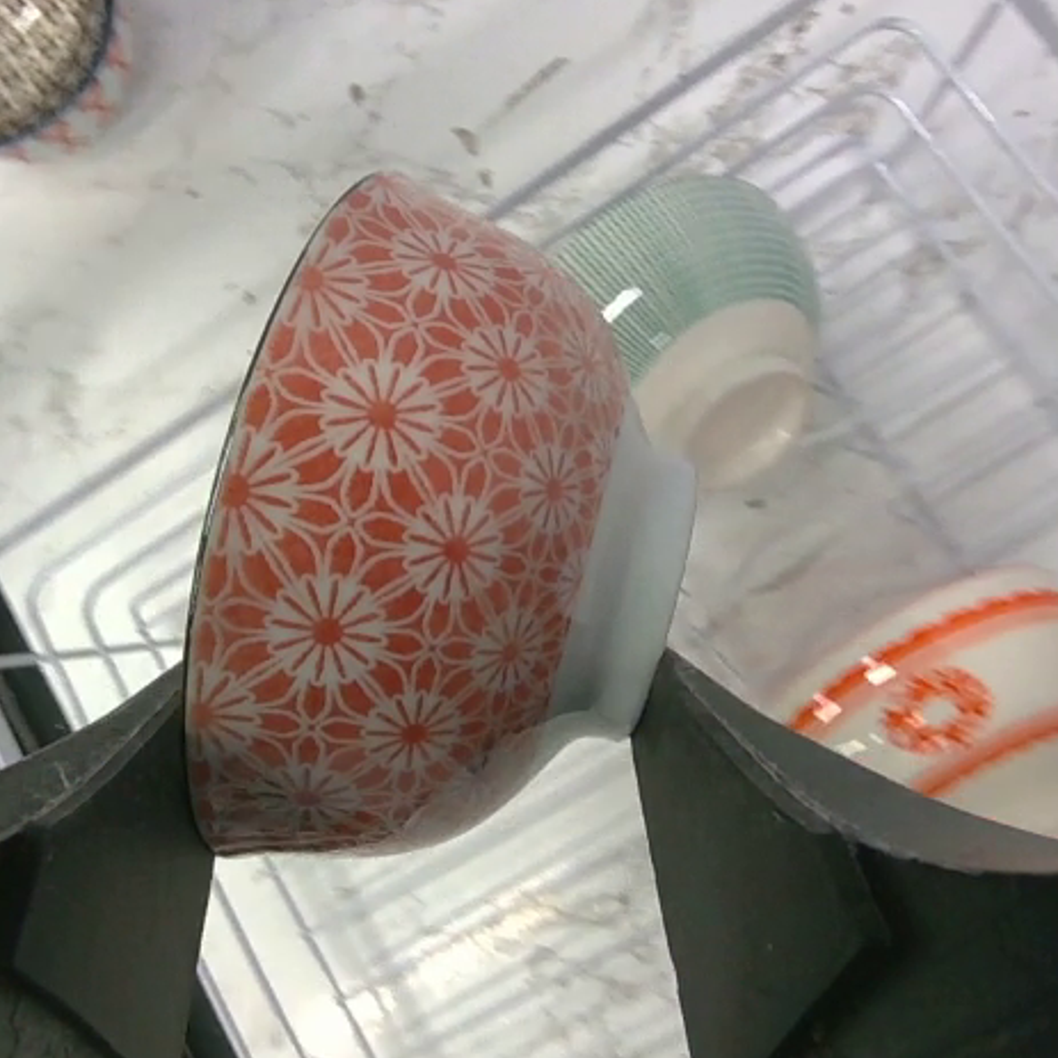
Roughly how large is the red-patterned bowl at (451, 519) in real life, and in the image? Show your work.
Physical size ≈ 8.7 cm
Opposite edges: (368, 845), (519, 240)
Apparent size = √((519 − 368)² + (845 − 240)²) = 624 px
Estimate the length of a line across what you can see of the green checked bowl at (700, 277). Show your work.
Physical size ≈ 9.2 cm
Opposite edges: (645, 191), (786, 447)
Apparent size = √((786 − 645)² + (447 − 191)²) = 292 px
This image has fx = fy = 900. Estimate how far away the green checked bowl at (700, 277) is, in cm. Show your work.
Distance = focal length × physical size / apparent size = 900 × 9.2 / 292 = 28.4 cm
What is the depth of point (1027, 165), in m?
0.359
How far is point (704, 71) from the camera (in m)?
0.389
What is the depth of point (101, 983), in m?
0.088
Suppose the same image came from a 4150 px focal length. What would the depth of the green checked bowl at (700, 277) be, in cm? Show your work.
Distance = focal length × physical size / apparent size = 4150 × 9.2 / 292 = 130.8 cm
